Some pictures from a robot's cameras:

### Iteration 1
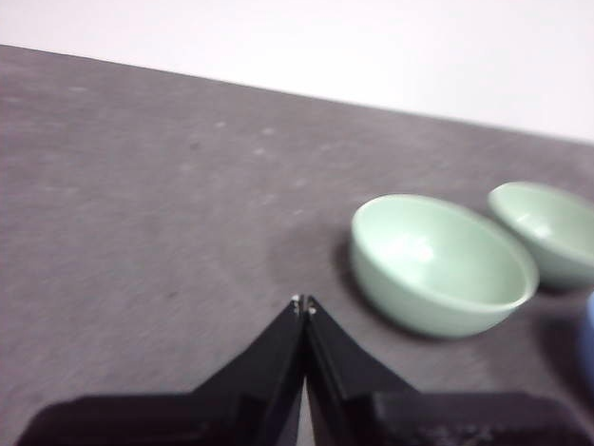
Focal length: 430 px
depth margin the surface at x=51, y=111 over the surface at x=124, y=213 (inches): 5.4
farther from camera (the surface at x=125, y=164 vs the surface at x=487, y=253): surface at x=125, y=164
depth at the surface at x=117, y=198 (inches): 15.2

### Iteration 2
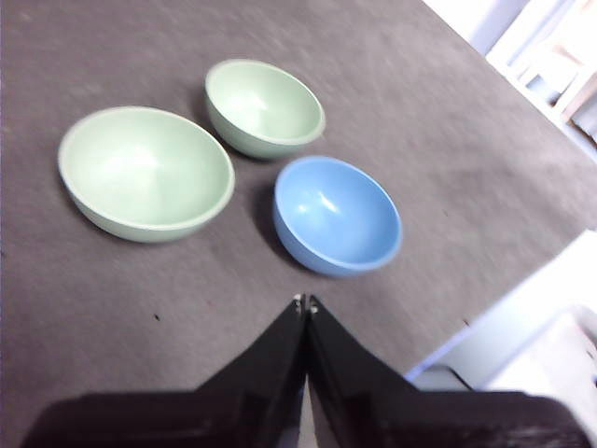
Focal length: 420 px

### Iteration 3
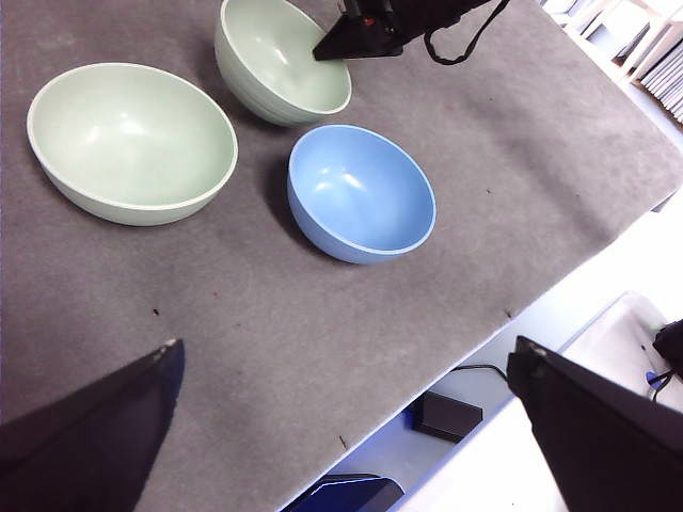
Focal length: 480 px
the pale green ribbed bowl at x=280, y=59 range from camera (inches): 20.3
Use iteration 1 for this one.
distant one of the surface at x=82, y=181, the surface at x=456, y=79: surface at x=456, y=79

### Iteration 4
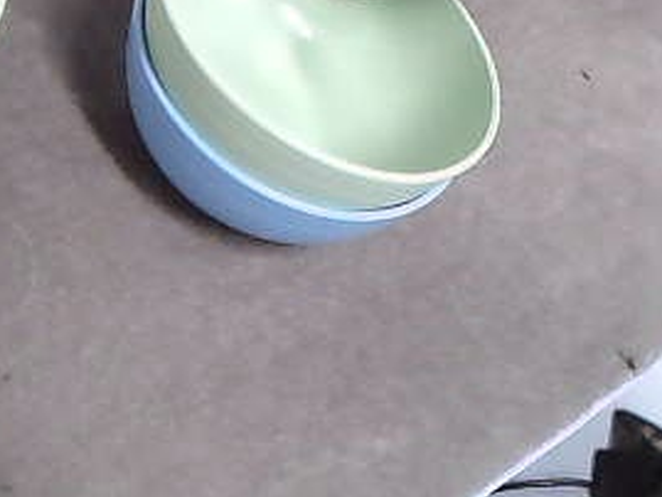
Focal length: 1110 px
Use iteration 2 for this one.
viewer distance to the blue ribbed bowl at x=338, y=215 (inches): 19.0
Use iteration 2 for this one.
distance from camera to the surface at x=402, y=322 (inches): 17.1
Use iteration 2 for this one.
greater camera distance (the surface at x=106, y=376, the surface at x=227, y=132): surface at x=227, y=132
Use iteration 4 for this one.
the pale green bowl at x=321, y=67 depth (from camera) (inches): 18.5
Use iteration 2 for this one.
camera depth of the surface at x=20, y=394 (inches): 10.8
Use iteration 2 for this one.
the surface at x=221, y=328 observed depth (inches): 14.0
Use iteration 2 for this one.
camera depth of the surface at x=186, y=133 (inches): 16.2
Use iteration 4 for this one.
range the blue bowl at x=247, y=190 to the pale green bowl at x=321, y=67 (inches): 4.5
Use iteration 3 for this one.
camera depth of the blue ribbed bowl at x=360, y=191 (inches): 18.8
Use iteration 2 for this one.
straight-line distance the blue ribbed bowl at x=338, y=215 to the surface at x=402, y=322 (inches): 5.4
